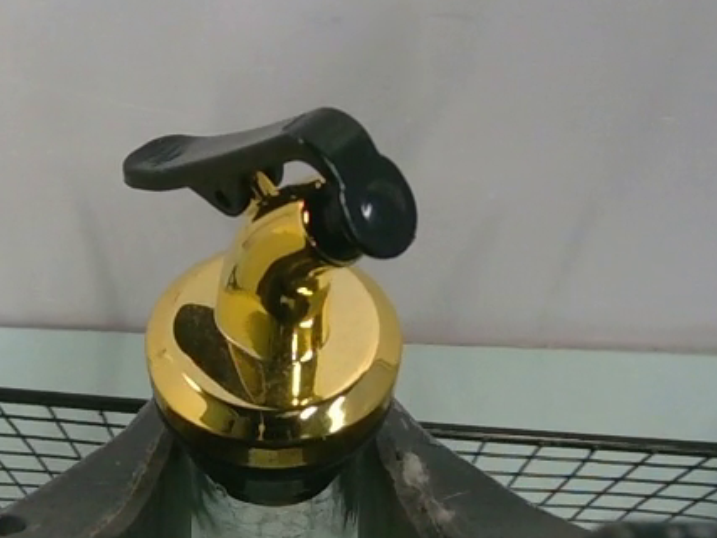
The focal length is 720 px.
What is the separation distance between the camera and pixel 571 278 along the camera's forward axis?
16.96 inches

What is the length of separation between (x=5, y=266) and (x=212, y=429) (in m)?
0.358

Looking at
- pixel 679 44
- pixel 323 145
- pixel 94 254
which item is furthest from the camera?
pixel 94 254

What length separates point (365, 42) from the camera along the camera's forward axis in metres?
0.305

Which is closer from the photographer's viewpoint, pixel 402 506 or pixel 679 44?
pixel 402 506

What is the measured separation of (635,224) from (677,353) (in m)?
0.137

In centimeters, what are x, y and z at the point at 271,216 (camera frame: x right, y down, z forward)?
(-1.0, -0.6, 8.4)

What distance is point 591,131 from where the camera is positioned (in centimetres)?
34.7

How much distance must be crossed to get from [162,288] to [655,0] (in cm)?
28.6

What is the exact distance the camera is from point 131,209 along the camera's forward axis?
1.215 feet

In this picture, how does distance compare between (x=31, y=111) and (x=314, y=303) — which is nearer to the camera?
(x=314, y=303)

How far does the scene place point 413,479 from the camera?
91 millimetres

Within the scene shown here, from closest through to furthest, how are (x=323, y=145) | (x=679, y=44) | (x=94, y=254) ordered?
1. (x=323, y=145)
2. (x=679, y=44)
3. (x=94, y=254)

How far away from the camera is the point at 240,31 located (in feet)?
0.972

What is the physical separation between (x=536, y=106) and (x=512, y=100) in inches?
0.45

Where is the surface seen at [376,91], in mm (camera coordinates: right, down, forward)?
(7, -77, 324)

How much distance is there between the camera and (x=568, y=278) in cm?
43.1

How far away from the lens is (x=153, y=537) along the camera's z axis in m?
0.084

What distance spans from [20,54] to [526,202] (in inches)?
9.82

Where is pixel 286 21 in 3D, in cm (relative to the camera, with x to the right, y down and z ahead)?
(-3.0, -9.9, 29.4)

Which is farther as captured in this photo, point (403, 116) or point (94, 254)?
point (94, 254)

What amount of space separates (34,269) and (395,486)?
367mm

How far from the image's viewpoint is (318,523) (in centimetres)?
12.1
